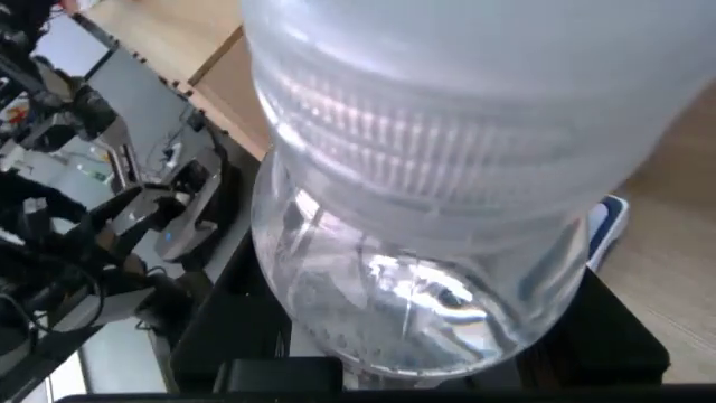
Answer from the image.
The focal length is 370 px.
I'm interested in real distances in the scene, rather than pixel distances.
Measure the straight-line distance from the spot at [698, 186] to the spot at [599, 249].

roughly 168 millimetres

Can you tell if the spot at [242, 68] is closer to the camera than the spot at [670, 253]? Return a boolean.

false

Depth to the spot at [698, 186], please.

roughly 442 millimetres

what depth is the spot at [610, 261] at

roughly 458 millimetres

depth from camera for the spot at [702, 167]

roughly 448 millimetres

